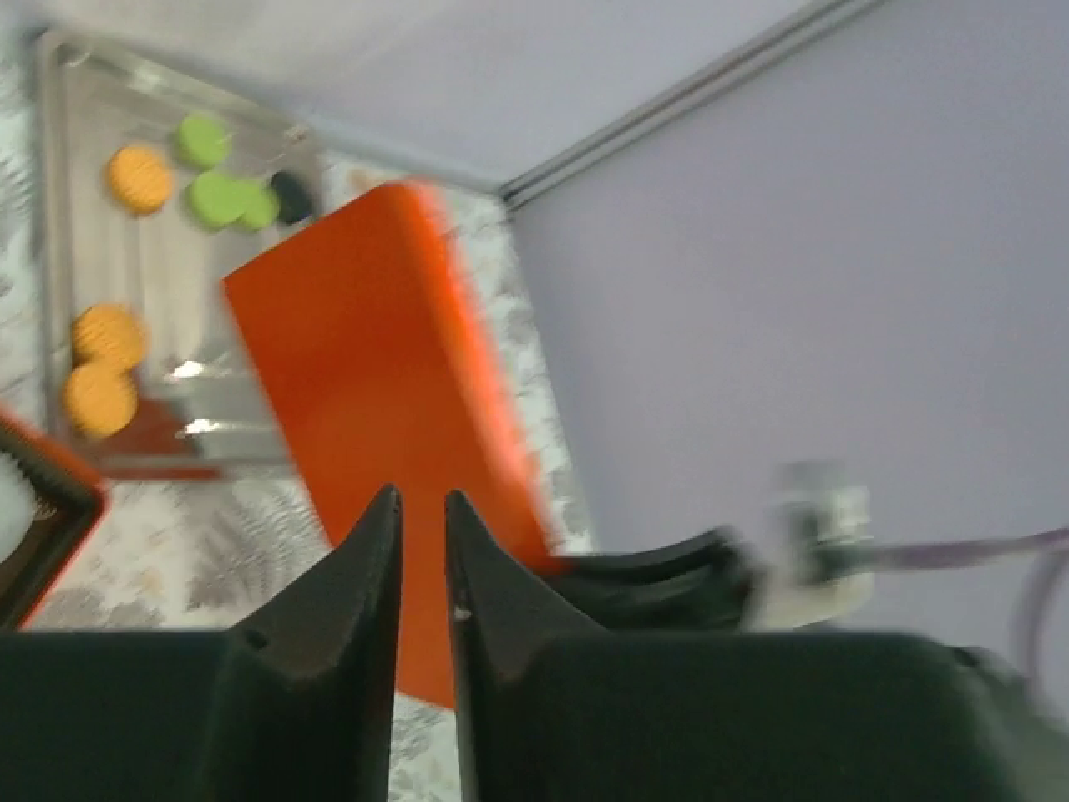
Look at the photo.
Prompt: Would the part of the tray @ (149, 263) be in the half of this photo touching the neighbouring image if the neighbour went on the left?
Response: yes

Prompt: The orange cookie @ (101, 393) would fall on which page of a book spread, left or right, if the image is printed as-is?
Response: left

